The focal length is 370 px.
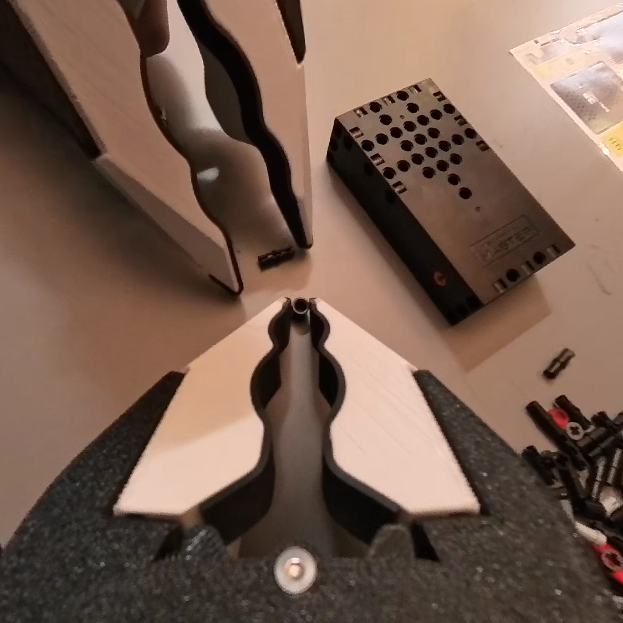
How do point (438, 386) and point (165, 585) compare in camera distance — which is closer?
point (165, 585)

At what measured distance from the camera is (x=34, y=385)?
134mm

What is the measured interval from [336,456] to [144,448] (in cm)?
3.9

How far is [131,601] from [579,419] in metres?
0.176

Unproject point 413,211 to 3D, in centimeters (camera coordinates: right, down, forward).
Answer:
(4.2, -4.0, 15.6)

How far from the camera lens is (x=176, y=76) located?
0.197 meters

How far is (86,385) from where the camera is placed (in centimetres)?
13.7

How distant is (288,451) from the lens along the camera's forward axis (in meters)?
0.138

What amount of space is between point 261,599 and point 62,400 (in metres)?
0.123

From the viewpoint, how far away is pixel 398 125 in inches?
6.79

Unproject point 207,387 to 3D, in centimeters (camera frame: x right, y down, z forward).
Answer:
(-2.6, 1.9, 8.9)

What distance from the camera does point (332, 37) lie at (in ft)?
0.733

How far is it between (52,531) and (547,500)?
85 mm

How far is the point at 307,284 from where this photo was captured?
0.541 ft

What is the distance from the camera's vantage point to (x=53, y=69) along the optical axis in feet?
0.326

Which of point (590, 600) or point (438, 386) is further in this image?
point (438, 386)

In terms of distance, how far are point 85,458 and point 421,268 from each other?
14.3 centimetres

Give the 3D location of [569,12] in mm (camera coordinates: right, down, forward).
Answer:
(170, -196, 263)

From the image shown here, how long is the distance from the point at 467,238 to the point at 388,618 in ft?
0.463

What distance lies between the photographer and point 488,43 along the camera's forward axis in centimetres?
24.1
